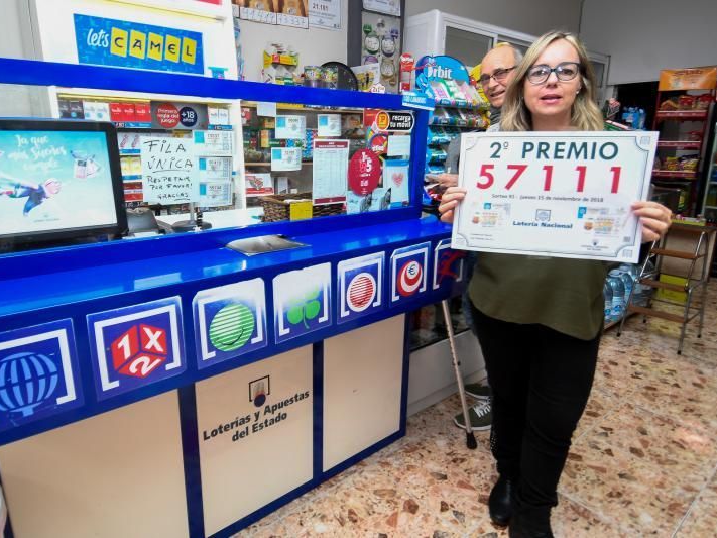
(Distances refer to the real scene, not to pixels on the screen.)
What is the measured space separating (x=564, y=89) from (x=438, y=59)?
3813 mm

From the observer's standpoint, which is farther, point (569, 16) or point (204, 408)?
point (569, 16)

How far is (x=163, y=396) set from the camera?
1603mm

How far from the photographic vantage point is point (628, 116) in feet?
22.0

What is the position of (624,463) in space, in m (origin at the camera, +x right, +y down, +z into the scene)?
(1.33, 0.97, 2.49)

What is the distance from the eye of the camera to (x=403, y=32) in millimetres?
5481

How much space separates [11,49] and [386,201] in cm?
297

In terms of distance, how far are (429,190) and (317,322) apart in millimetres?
1654

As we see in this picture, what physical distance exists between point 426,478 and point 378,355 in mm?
617

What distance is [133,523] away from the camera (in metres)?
1.65

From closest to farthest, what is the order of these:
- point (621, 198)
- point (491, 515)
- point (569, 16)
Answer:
point (621, 198) < point (491, 515) < point (569, 16)

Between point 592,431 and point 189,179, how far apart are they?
248cm

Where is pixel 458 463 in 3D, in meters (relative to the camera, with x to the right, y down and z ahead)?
(0.49, 0.96, 2.44)

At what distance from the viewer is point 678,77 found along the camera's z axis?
6451mm

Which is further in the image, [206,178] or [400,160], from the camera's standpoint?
[400,160]

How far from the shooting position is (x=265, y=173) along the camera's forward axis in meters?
3.60

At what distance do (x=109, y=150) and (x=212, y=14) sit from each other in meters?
2.62

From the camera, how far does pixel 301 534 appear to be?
1971 millimetres

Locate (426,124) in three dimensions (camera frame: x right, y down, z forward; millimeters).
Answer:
(319, -685, 2338)

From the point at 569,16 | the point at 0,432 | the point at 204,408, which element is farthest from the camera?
the point at 569,16

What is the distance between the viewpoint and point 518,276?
5.14 feet

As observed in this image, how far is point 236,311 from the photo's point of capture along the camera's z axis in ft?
4.77
